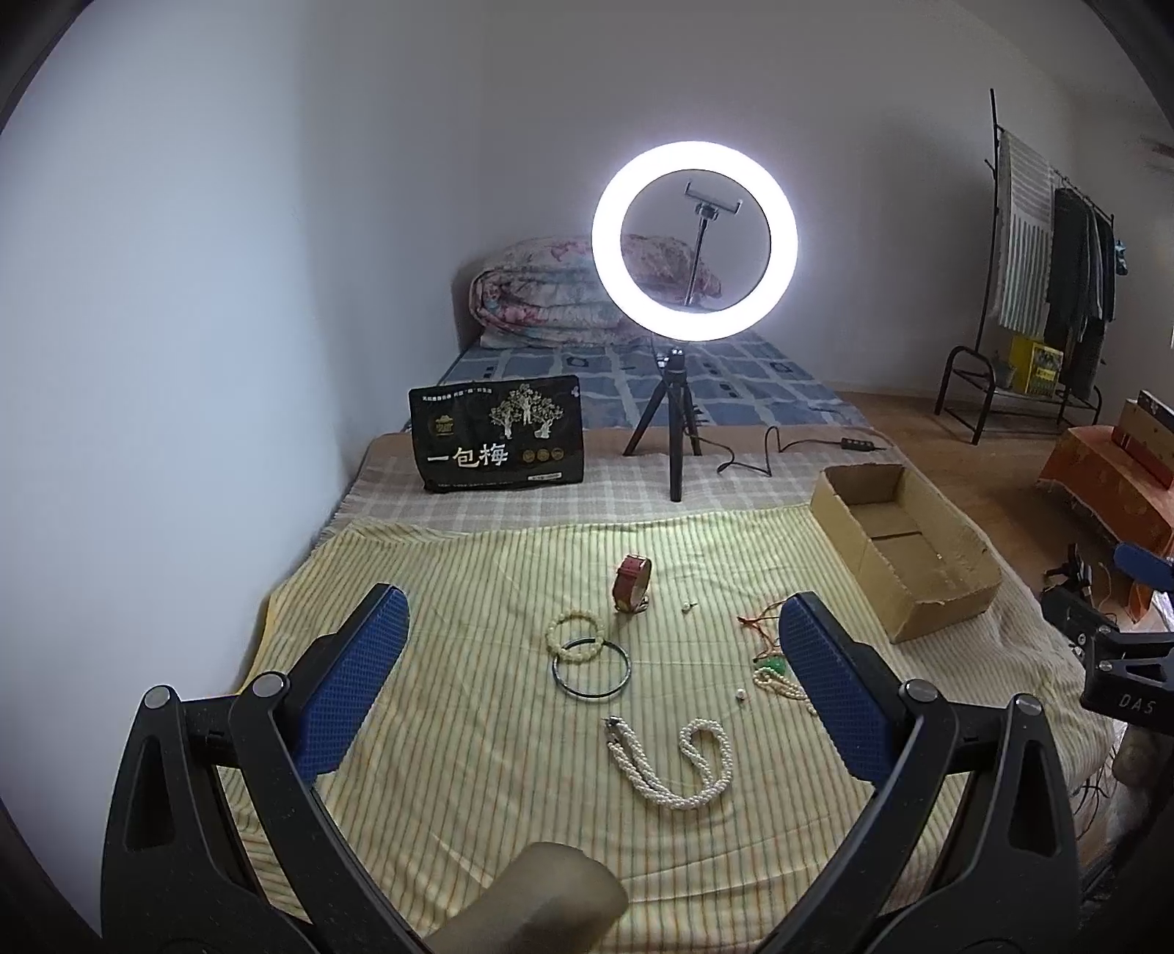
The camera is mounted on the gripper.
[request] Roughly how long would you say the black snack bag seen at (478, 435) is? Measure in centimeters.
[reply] Estimated 23.4 centimeters.
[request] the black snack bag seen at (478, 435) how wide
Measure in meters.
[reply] That'd be about 0.146 meters.
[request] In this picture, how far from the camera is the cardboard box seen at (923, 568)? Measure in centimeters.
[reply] That's 44.3 centimeters.
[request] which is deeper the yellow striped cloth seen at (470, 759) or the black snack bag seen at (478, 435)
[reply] I think the black snack bag.
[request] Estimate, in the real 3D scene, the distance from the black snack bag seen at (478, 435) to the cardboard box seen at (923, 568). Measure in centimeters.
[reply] ~61.6 centimeters
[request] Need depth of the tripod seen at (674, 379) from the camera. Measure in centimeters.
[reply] 60.5 centimeters.
